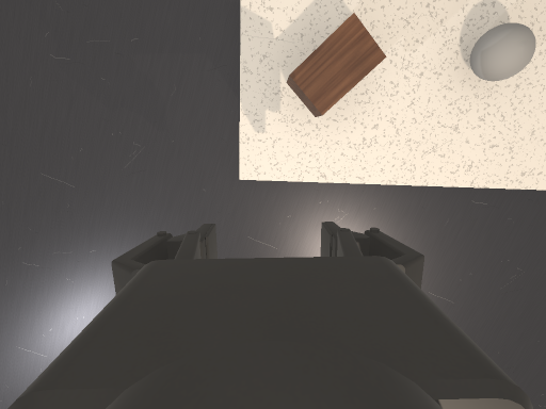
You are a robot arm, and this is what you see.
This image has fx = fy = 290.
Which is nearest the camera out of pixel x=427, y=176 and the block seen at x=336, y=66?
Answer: The block seen at x=336, y=66.
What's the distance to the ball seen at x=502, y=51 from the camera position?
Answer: 207 millimeters.
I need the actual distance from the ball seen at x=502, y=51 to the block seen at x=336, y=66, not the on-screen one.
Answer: 120 millimeters.
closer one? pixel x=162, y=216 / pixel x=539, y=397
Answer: Pixel x=162, y=216.
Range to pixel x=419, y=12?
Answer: 232 millimeters.
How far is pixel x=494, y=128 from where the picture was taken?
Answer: 256 millimeters.
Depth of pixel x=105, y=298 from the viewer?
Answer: 295 millimeters.
